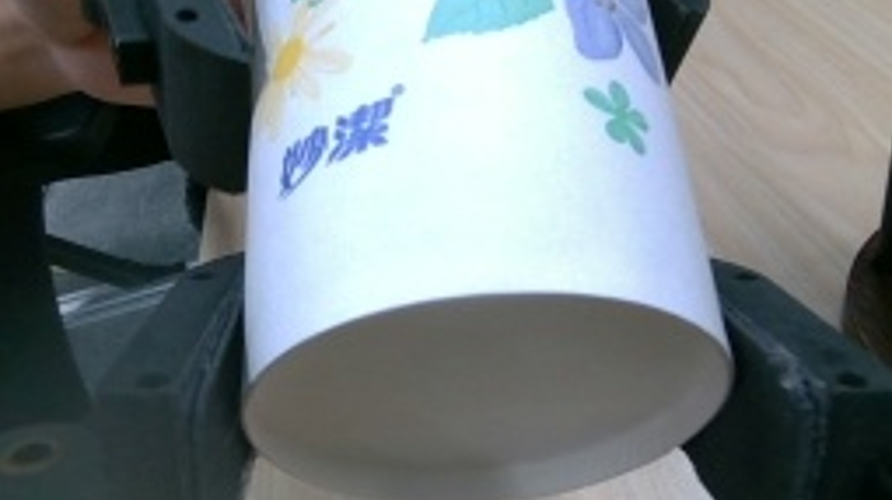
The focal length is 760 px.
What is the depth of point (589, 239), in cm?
6.0
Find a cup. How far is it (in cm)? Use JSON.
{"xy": [491, 358], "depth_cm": 6.5}
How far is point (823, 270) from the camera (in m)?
0.238
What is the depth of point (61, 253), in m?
1.339
